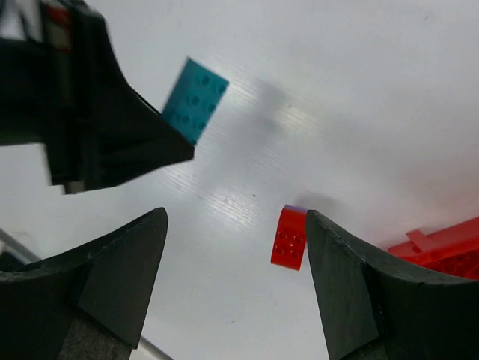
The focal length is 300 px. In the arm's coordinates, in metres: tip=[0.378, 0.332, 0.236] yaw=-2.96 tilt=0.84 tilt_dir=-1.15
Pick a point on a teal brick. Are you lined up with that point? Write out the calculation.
Teal brick: pixel (194, 100)
Where the gripper would land if it went straight down: (288, 182)
Error right in the picture: about -0.046 m
Error up in the picture: about 0.069 m
Picture right, in the arm's axes = (cos(yaw), sin(yaw)) = (cos(-2.96), sin(-2.96)) = (-0.984, -0.181)
Picture up, in the arm's axes = (-sin(yaw), cos(yaw)) = (0.181, -0.984)
Move = error right * picture right + error up * picture up = -0.046 * (-0.984, -0.181) + 0.069 * (0.181, -0.984) = (0.058, -0.060) m
Goal = tip + move = (0.378, 0.332) + (0.058, -0.060) = (0.436, 0.272) m
Length of the move = sqrt(0.058^2 + (-0.060)^2) = 0.083 m
Lined up (within 0.02 m)? 0.083 >= 0.02, so no
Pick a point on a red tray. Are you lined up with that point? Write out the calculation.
Red tray: pixel (441, 247)
Where the gripper would land if it went straight down: (288, 182)
Error right in the picture: about 0.151 m
Error up in the picture: about -0.056 m
Picture right, in the arm's axes = (cos(yaw), sin(yaw)) = (cos(-2.96), sin(-2.96)) = (-0.984, -0.181)
Picture up, in the arm's axes = (-sin(yaw), cos(yaw)) = (0.181, -0.984)
Move = error right * picture right + error up * picture up = 0.151 * (-0.984, -0.181) + (-0.056) * (0.181, -0.984) = (-0.159, 0.028) m
Goal = tip + move = (0.378, 0.332) + (-0.159, 0.028) = (0.219, 0.360) m
Length of the move = sqrt((-0.159)^2 + 0.028^2) = 0.161 m
Lined up (within 0.02 m)? 0.161 >= 0.02, so no
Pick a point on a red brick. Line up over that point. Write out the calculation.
Red brick: pixel (289, 238)
Where the gripper would land if it went straight down: (288, 182)
Error right in the picture: about 0.009 m
Error up in the picture: about -0.050 m
Picture right, in the arm's axes = (cos(yaw), sin(yaw)) = (cos(-2.96), sin(-2.96)) = (-0.984, -0.181)
Picture up, in the arm's axes = (-sin(yaw), cos(yaw)) = (0.181, -0.984)
Move = error right * picture right + error up * picture up = 0.009 * (-0.984, -0.181) + (-0.050) * (0.181, -0.984) = (-0.018, 0.048) m
Goal = tip + move = (0.378, 0.332) + (-0.018, 0.048) = (0.360, 0.380) m
Length of the move = sqrt((-0.018)^2 + 0.048^2) = 0.051 m
Lined up before moving (within 0.02 m)? 0.051 >= 0.02, so no
